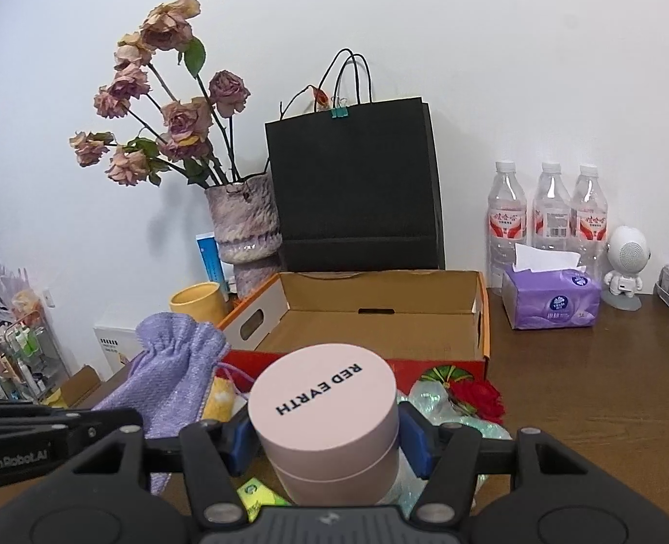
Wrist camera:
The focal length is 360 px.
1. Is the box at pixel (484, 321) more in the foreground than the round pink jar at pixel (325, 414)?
no
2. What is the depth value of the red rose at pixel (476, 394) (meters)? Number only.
0.275
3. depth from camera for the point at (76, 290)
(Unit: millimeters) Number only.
1145
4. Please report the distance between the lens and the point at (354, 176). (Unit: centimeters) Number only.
52.1
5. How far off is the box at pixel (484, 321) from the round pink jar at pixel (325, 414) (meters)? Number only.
0.304
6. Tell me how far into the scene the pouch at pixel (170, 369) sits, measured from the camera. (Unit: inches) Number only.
7.9
